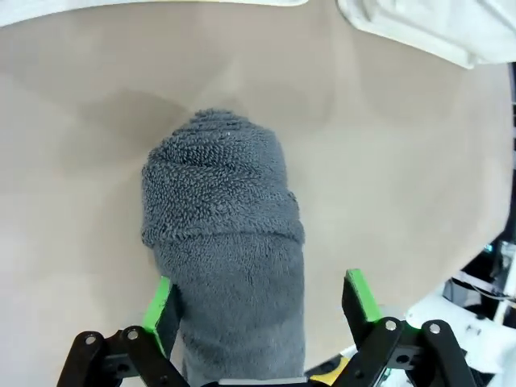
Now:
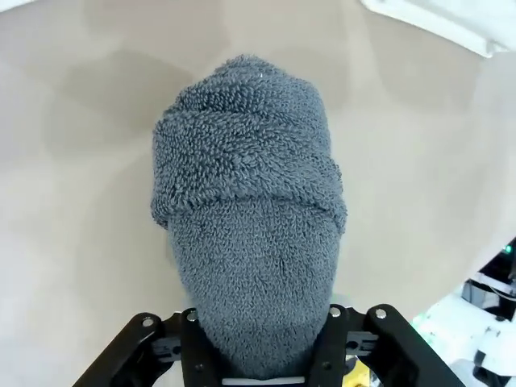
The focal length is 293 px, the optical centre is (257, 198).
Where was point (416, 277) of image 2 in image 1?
[395, 280]
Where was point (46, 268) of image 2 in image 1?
[49, 278]
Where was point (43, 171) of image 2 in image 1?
[46, 186]
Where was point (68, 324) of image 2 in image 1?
[71, 329]
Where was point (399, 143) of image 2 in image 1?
[380, 155]
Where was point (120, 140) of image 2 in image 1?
[120, 157]
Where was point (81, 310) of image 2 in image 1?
[83, 315]
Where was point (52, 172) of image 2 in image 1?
[54, 186]
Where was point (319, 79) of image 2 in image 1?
[306, 97]
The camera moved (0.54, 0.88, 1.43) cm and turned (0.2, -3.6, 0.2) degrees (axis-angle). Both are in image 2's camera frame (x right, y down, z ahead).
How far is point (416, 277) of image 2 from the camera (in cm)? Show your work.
Same point in image 1: (395, 280)
Lens distortion: too large to triangulate
Depth ≈ 27.4 cm
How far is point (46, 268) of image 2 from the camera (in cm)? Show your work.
Same point in image 1: (49, 278)
Lens distortion: too large to triangulate
Depth ≈ 13.6 cm
